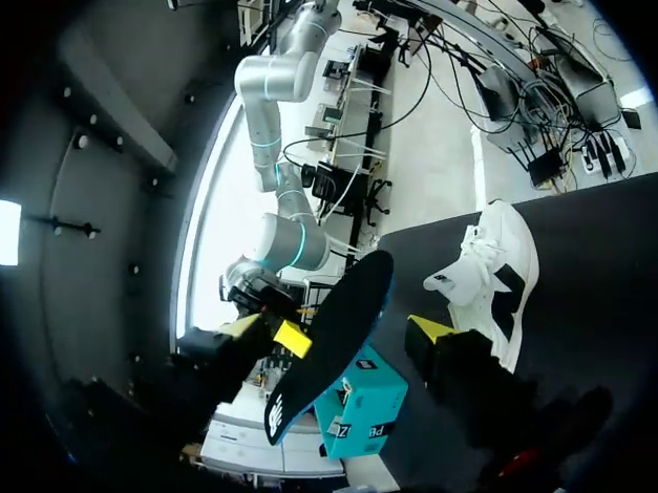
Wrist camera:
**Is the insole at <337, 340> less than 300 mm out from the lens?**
Yes.

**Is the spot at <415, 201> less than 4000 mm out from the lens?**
Yes.

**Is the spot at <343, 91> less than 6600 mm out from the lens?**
Yes.

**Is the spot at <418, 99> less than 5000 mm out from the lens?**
Yes.

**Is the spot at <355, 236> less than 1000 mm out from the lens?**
No.

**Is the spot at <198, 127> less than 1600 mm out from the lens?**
No.

